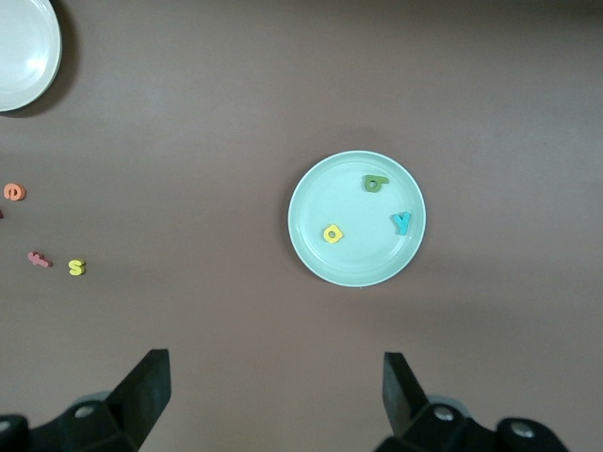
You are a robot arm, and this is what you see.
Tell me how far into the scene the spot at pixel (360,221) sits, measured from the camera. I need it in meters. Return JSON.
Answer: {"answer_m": 0.546}
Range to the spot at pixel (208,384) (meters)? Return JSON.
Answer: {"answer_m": 0.599}
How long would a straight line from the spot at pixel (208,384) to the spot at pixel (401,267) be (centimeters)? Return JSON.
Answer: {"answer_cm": 36.7}
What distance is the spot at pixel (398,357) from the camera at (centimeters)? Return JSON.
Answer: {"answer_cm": 13.6}
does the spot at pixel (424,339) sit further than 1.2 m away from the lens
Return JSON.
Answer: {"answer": false}
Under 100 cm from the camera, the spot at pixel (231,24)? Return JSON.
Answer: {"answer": true}
